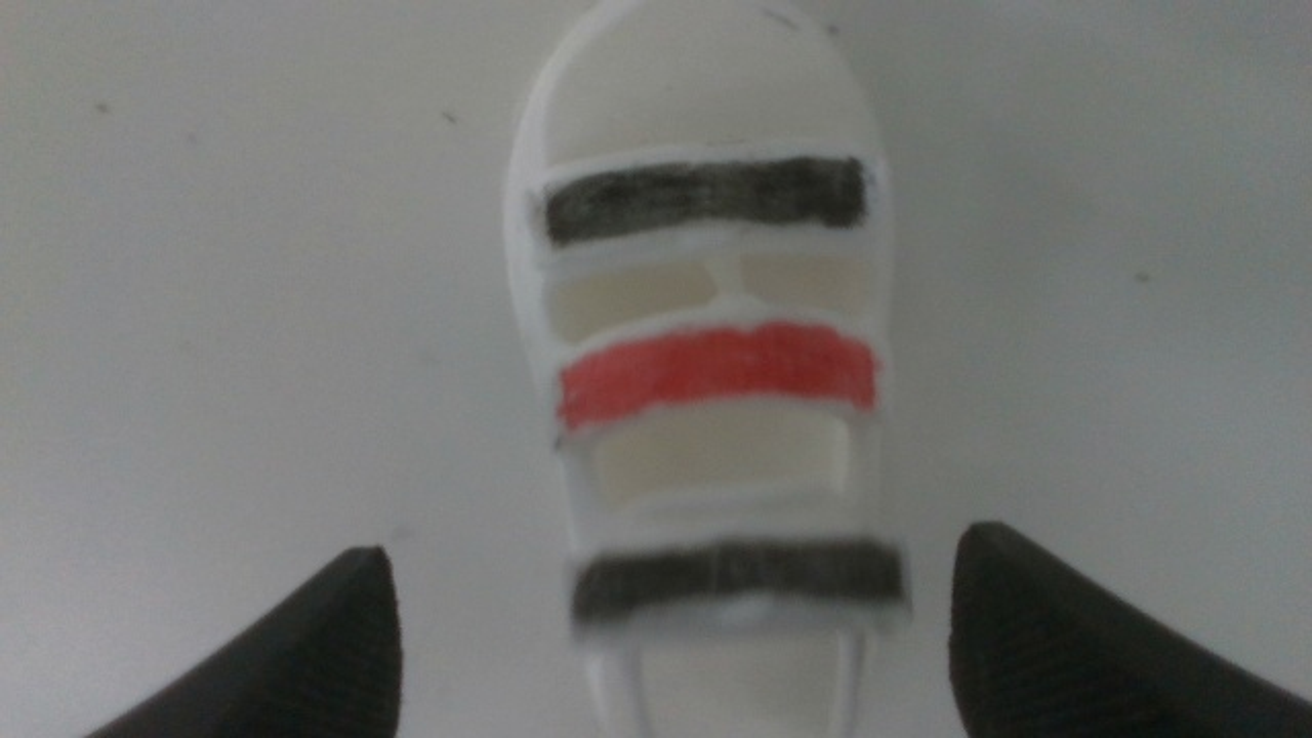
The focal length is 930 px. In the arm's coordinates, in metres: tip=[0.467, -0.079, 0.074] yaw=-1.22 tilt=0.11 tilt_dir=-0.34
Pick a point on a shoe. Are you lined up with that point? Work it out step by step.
Shoe: at (704, 351)
Where the gripper would land: (681, 587)
Error right in the picture ~ 0.006 m
Error up in the picture ~ 0.030 m
Picture right, in the arm's axes = (cos(yaw), sin(yaw)) = (cos(-1.22), sin(-1.22)) = (0.344, -0.939)
Picture up, in the arm's axes = (-sin(yaw), cos(yaw)) = (0.939, 0.344)
Move = error right * picture right + error up * picture up = 0.006 * (0.344, -0.939) + 0.030 * (0.939, 0.344) = (0.030, 0.005) m
Target = tip + move = (0.467, -0.079) + (0.030, 0.005) = (0.497, -0.074) m
Distance to move = sqrt(0.030**2 + 0.005**2) = 0.030 m
Lined up (within 0.02 m)? 0.030 >= 0.02, so no
